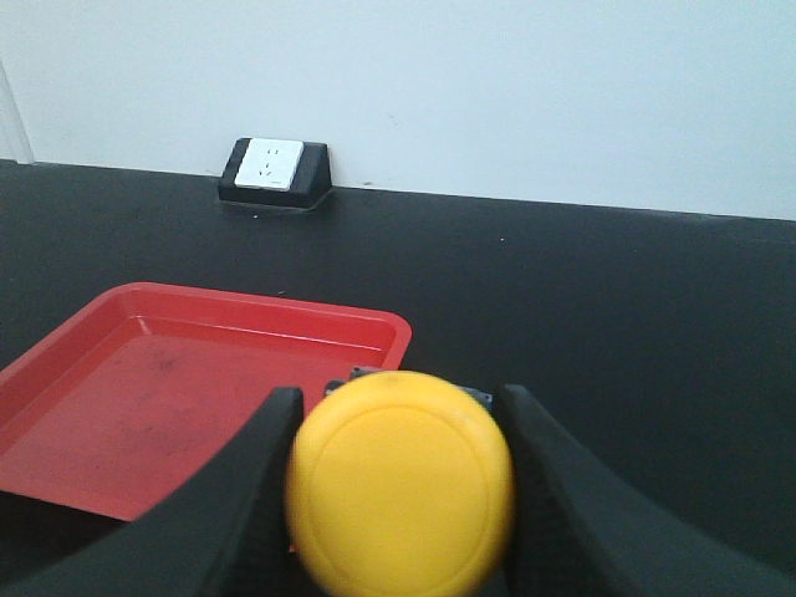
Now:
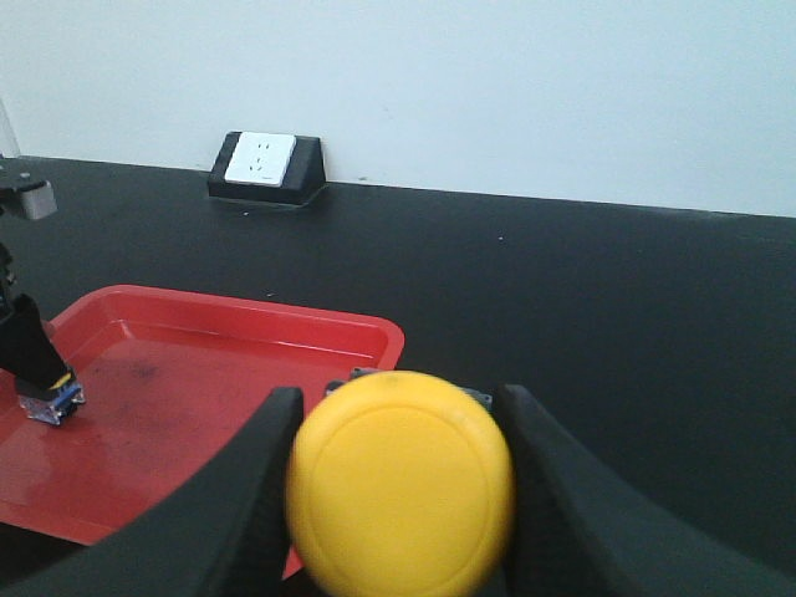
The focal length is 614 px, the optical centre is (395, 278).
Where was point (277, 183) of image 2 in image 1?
[286, 187]
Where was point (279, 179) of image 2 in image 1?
[287, 184]
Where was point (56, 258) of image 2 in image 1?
[74, 258]
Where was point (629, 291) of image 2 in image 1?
[626, 289]
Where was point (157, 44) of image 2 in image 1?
[170, 53]
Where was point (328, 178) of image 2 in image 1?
[335, 183]
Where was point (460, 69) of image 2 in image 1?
[463, 77]
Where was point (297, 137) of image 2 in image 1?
[305, 143]
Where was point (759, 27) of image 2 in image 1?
[749, 38]
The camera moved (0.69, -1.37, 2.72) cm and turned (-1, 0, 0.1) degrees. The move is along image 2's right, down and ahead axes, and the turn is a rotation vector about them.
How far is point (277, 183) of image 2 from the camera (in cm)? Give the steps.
Match in image 1: (286, 187)
Lens distortion: small
With the camera's turn undone = (286, 187) rotated by (1, 0, -0.1) degrees = (286, 176)
Shift in x = 286 - 277 = 9 px, too small to triangulate
Depth: about 85.4 cm
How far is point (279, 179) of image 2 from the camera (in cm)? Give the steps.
Match in image 1: (287, 184)
Lens distortion: small
With the camera's turn undone = (287, 184) rotated by (1, 0, -0.1) degrees = (287, 173)
Shift in x = 287 - 279 = 8 px, too small to triangulate
Depth: about 85.6 cm
